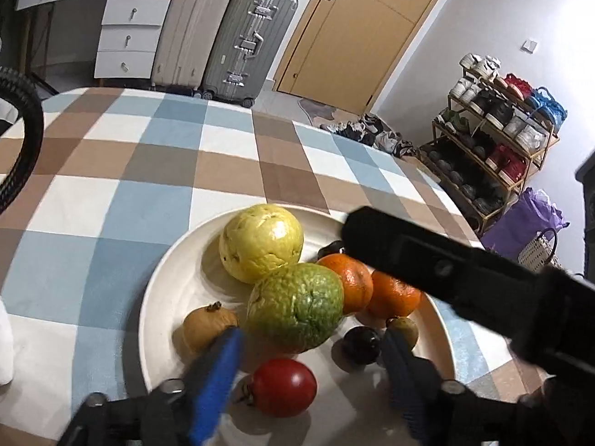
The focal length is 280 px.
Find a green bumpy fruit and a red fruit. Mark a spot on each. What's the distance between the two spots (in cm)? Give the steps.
Green bumpy fruit: pixel (296, 306), depth: about 14.6 cm
Red fruit: pixel (283, 387), depth: about 13.2 cm
Gap in the image plane: about 4.0 cm
Depth gap = 14.6 - 13.2 = 1.4 cm
Straight-line distance = sqrt(gap in the image plane^2 + depth gap^2) = sqrt(4.0^2 + 1.4^2) = 4.2 cm
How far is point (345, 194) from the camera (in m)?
0.356
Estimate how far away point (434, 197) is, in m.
0.515
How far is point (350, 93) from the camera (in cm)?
267.0
